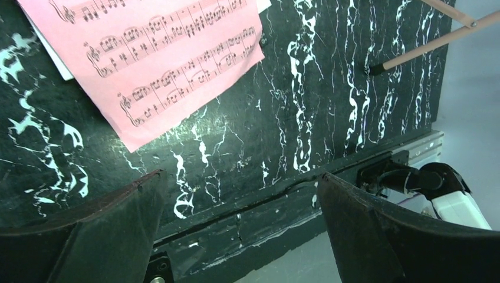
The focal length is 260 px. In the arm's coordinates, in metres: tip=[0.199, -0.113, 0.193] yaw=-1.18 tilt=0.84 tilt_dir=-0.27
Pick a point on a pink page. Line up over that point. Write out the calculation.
Pink page: at (155, 54)
Going straight down, the gripper lands at: (164, 131)
Offset right in the image ≈ -0.004 m
Offset up in the image ≈ 0.077 m
Image right, in the arm's axes = (cos(yaw), sin(yaw)) = (cos(-1.18), sin(-1.18)) = (0.381, -0.925)
Image up, in the arm's axes = (-sin(yaw), cos(yaw)) = (0.925, 0.381)
Move = offset right × image right + offset up × image up = -0.004 × (0.381, -0.925) + 0.077 × (0.925, 0.381) = (0.070, 0.033) m
New position = tip + move = (0.199, -0.113) + (0.070, 0.033) = (0.269, -0.080) m
Length of the move = √(0.070² + 0.033²) = 0.077 m
Already lined up (within 0.02 m)? 0.077 ≥ 0.02, so no
